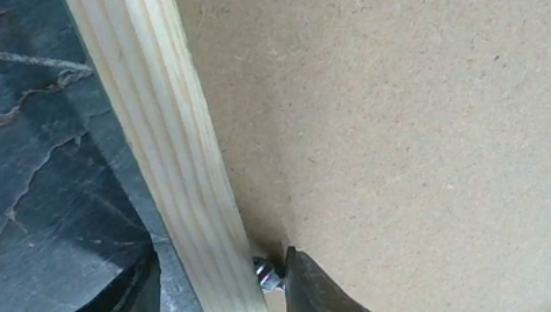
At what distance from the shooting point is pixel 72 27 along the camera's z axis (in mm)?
103

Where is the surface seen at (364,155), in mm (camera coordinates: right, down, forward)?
(22, 0, 150)

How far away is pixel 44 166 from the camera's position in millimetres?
117

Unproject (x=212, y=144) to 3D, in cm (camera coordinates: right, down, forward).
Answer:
(-1.4, -0.2, 12.4)

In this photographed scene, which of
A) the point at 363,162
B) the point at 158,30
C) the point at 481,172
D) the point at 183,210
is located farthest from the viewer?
the point at 481,172

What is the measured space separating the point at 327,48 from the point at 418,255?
8.7 centimetres

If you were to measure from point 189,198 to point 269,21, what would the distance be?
4.2cm

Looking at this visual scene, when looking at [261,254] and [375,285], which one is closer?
[261,254]

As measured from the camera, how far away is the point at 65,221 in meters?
0.128

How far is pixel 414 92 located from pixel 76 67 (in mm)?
79

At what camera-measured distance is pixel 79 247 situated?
0.133 m

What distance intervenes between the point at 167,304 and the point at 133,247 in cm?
2.7

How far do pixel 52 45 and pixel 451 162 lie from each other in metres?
0.110

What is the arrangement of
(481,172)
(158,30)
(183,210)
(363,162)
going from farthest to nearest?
(481,172), (363,162), (183,210), (158,30)

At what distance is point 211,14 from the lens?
112mm

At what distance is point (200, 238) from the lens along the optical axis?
0.138 metres

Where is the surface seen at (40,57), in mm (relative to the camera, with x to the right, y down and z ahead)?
(-43, -18, 104)

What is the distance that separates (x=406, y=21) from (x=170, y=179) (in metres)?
0.062

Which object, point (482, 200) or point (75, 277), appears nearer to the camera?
point (75, 277)

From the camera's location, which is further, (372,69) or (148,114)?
(372,69)

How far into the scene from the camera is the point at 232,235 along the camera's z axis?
14.2 cm

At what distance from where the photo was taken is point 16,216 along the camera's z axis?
121mm

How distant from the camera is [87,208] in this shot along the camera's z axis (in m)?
0.128
